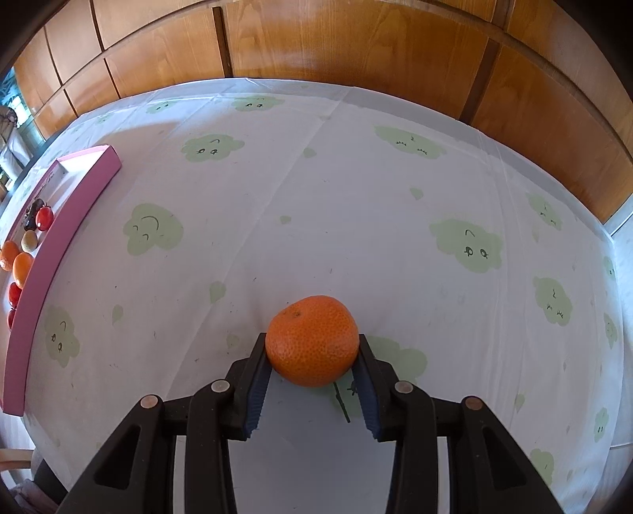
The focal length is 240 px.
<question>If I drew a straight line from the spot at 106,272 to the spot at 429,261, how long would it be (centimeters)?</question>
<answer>23.4 cm.</answer>
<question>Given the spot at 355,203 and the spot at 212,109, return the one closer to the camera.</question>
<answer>The spot at 355,203.</answer>
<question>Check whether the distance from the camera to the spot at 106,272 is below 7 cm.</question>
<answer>No.</answer>
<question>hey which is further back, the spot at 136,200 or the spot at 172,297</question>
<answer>The spot at 136,200.</answer>
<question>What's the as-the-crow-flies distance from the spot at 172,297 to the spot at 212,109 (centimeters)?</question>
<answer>24.1 cm.</answer>
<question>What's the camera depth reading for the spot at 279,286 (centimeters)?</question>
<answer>13.7 cm.</answer>
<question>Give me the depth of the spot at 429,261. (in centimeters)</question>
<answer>14.5 cm.</answer>
